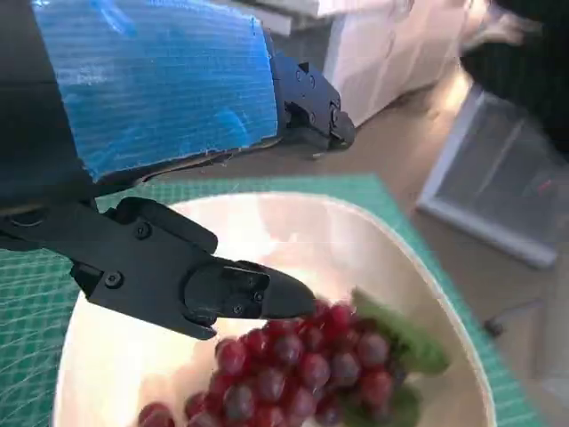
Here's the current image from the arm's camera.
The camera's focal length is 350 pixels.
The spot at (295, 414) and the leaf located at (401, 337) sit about 0.080 meters from each other.
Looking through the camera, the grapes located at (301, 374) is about 0.194 meters away.
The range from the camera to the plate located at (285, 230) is 0.312 meters.
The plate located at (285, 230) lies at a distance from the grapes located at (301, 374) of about 0.140 meters.
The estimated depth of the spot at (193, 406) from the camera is 0.199 meters.
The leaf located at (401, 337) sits 0.216 meters from the camera.
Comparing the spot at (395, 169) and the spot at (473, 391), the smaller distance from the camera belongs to the spot at (473, 391).
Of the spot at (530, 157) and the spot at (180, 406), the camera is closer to the spot at (180, 406).
